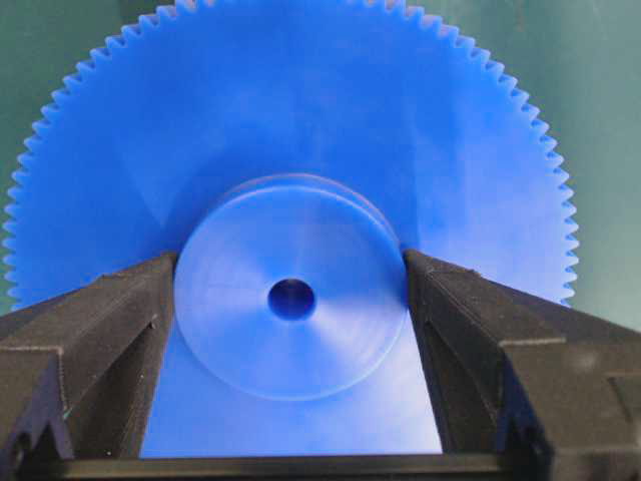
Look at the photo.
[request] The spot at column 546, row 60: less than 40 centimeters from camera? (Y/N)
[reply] Y.
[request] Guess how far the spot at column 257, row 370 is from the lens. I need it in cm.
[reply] Approximately 17.1 centimeters.
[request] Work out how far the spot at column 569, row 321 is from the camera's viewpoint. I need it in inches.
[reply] The camera is 4.2 inches from the spot at column 569, row 321.
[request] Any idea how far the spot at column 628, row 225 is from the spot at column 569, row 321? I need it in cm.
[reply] The distance is about 15.5 centimeters.
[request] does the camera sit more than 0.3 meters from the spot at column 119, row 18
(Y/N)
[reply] N.
